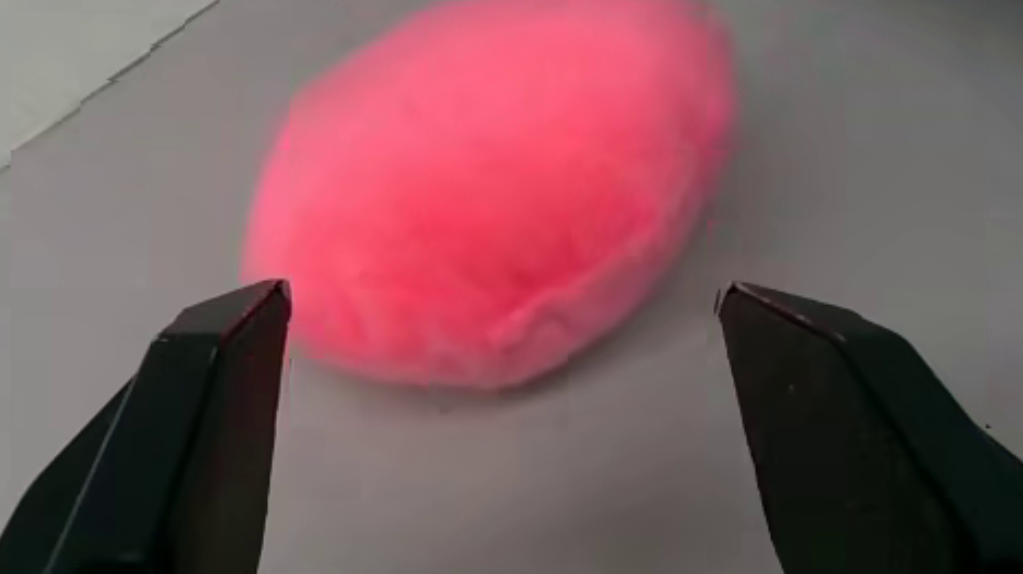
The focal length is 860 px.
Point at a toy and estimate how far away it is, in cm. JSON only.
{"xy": [488, 183], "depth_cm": 13.6}
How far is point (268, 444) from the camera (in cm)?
9.1
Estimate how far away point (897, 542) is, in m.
0.067
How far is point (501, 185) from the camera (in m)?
0.136
